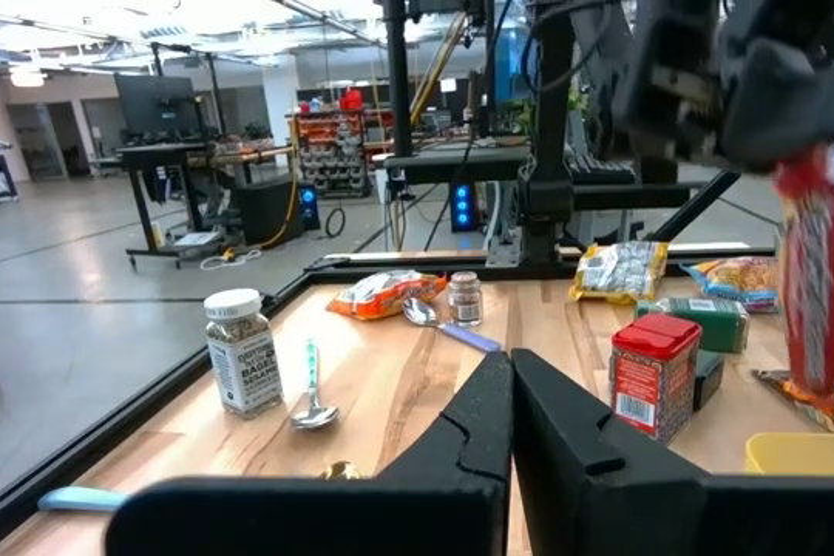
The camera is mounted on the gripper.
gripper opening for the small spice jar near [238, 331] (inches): 2.1
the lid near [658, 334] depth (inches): 14.6
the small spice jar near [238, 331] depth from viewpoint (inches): 16.8
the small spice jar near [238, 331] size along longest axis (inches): 4.5
